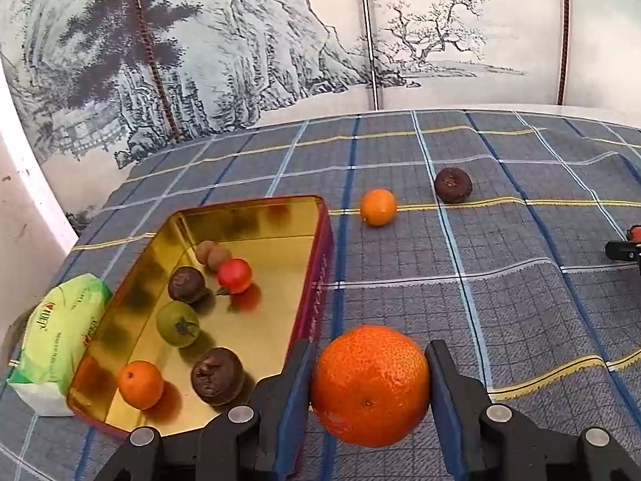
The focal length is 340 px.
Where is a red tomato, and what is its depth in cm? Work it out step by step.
Position in the image: (235, 275)
Edges: (226, 259), (243, 293)
Size in pixels = √((243 − 226)² + (293 − 259)²) = 38 px
Actual size ≈ 3.2 cm
Distance from the camera = focal length × actual size ÷ size in pixels = 340 × 3.2 ÷ 38 = 28.6 cm
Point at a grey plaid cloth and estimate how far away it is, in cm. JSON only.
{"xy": [512, 307], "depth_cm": 25.1}
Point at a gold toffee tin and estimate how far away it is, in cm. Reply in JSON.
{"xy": [273, 210], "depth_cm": 31.6}
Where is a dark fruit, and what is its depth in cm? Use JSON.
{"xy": [216, 376], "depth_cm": 20.1}
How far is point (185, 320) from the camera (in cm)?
23.4
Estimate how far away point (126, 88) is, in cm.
56.8
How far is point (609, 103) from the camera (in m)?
0.715
